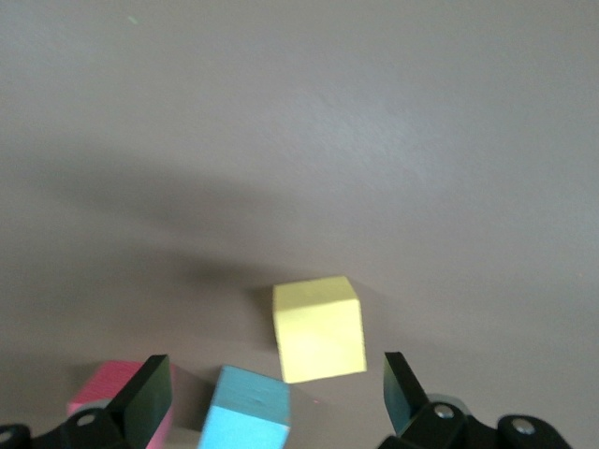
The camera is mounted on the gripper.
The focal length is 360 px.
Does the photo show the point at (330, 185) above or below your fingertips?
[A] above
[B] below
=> [A]
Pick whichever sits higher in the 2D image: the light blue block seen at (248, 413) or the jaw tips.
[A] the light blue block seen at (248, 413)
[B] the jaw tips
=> [B]
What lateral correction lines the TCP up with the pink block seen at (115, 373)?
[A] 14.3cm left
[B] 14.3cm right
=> [A]
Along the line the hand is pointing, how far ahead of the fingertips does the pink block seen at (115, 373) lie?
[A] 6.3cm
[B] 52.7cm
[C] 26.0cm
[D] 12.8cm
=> [D]
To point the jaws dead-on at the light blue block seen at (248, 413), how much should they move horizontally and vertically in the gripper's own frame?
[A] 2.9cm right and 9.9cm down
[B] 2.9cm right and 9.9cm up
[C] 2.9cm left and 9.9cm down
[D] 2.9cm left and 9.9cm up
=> [C]
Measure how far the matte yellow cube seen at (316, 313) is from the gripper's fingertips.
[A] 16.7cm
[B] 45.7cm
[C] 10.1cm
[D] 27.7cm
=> [C]
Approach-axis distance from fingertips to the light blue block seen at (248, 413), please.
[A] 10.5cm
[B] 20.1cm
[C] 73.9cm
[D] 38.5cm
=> [A]
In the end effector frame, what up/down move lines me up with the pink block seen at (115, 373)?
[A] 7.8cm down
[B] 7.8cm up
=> [A]
